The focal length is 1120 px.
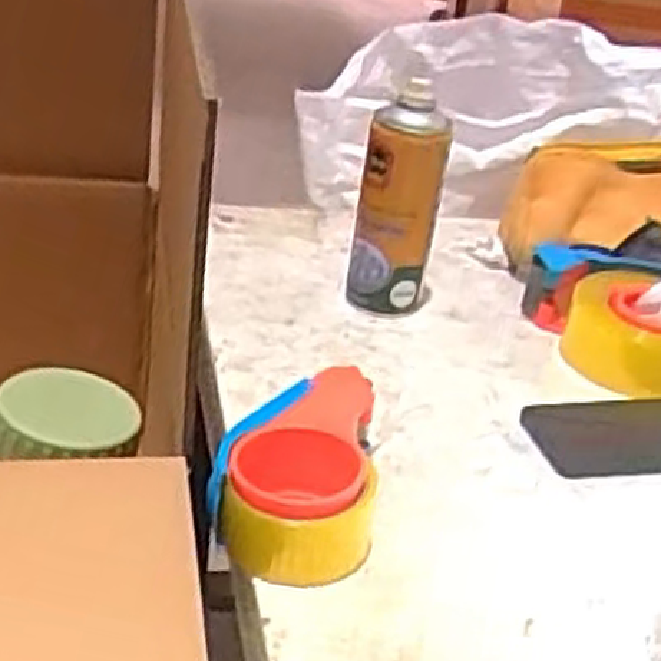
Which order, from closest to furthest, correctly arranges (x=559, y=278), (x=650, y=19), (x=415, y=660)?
(x=415, y=660) < (x=559, y=278) < (x=650, y=19)

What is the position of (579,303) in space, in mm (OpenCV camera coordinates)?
(198, -21, 901)

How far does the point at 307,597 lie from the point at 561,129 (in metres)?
0.676

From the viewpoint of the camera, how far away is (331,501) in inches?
24.26

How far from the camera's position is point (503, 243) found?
1.051 meters

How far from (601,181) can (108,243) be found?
453 mm

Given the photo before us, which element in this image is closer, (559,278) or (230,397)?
(230,397)

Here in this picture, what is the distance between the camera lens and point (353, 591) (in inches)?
24.97

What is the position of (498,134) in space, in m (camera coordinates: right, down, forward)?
(0.165, -0.192, 1.133)

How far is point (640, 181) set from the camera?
107.3 centimetres

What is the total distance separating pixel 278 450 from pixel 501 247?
45.5cm

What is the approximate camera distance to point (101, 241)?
1025 mm

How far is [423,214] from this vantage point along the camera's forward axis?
34.80 inches

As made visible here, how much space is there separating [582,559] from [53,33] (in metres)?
0.694

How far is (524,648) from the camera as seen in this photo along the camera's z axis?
61.0 cm

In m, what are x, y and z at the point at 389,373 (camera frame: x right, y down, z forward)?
(0.045, 0.033, 0.856)

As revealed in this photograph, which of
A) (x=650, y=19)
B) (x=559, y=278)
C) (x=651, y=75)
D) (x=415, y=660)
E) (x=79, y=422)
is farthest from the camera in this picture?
(x=650, y=19)

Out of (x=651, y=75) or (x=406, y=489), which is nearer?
(x=406, y=489)

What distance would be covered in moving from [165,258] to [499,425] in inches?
14.40

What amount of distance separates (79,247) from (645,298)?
493mm

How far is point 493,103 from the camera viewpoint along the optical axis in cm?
136.7

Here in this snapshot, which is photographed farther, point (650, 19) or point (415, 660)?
point (650, 19)

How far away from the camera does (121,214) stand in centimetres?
102.7
